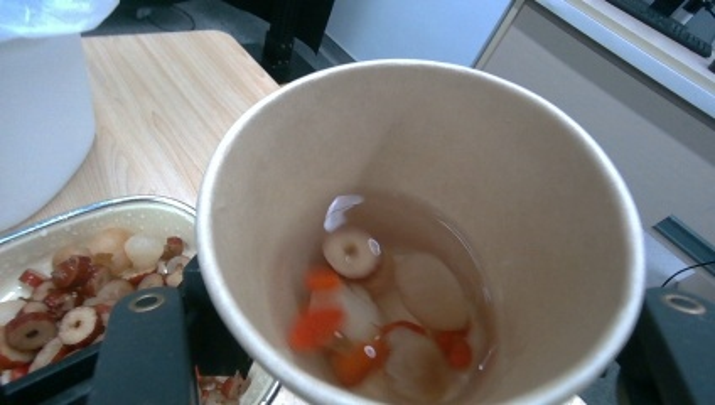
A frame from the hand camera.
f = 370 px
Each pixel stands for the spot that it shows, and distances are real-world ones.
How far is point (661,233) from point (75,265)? Looks like 144 cm.
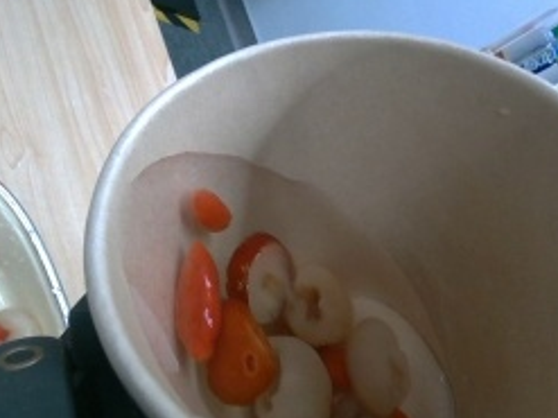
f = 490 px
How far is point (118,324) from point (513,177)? Looks like 7 cm.
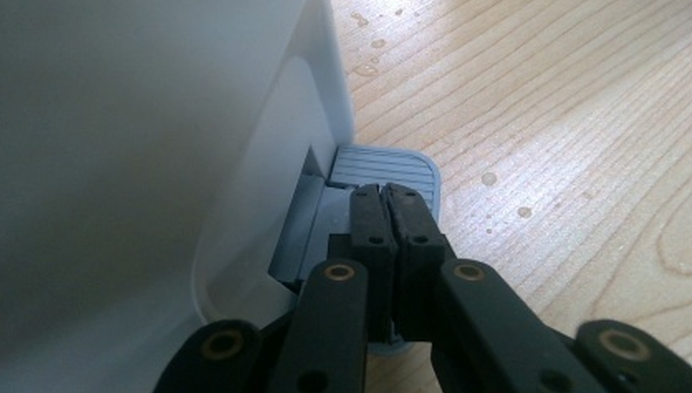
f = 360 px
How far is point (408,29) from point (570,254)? Looks like 12 cm.
